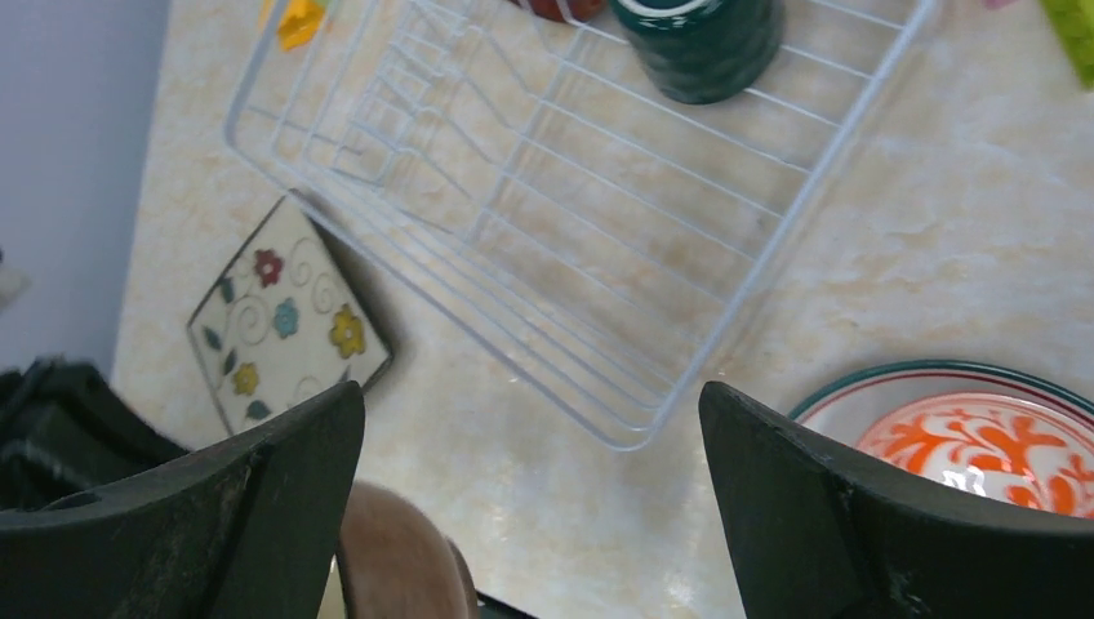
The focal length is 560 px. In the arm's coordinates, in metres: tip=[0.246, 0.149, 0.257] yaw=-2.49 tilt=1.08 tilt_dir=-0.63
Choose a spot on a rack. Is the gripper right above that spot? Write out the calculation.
Rack: at (579, 206)
Spot straight below the gripper: (713, 390)
Offset right in the image ≈ -0.090 m
Offset up in the image ≈ 0.134 m
Image right, in the arm's axes = (cos(yaw), sin(yaw)) = (cos(-2.49), sin(-2.49)) = (-0.795, -0.606)
Image up, in the arm's axes = (-sin(yaw), cos(yaw)) = (0.606, -0.795)
Move = offset right × image right + offset up × image up = -0.090 × (-0.795, -0.606) + 0.134 × (0.606, -0.795) = (0.153, -0.052) m
Goal = tip + move = (0.246, 0.149) + (0.153, -0.052) = (0.399, 0.097) m
Distance to move = √(0.153² + (-0.052)²) = 0.162 m
Lined up (within 0.02 m)? 0.162 ≥ 0.02, so no
